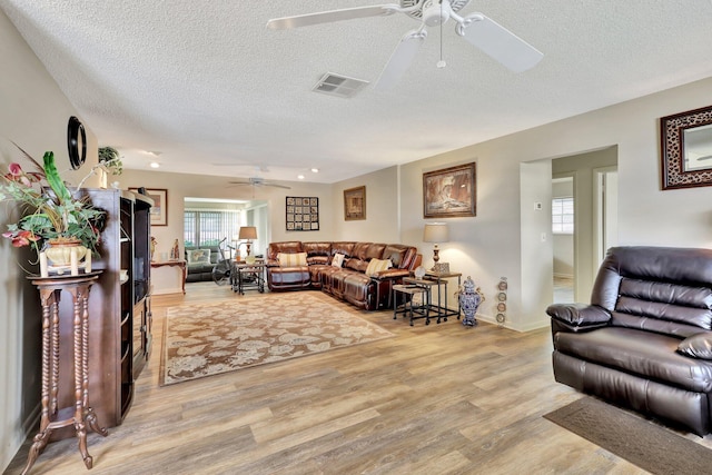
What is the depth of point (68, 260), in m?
1.786
